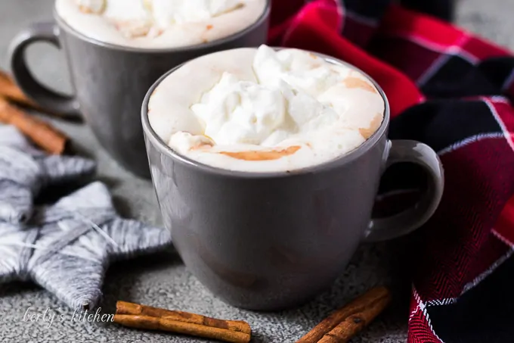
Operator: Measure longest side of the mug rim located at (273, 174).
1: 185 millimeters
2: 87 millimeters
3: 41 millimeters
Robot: 2: 87 millimeters
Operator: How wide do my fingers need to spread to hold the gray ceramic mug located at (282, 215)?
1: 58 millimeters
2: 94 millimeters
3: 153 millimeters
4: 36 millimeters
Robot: 2: 94 millimeters
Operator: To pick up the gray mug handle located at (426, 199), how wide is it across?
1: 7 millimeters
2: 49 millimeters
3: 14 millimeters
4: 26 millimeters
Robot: 4: 26 millimeters
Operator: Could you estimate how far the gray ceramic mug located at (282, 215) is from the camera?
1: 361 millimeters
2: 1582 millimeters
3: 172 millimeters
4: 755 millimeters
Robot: 1: 361 millimeters
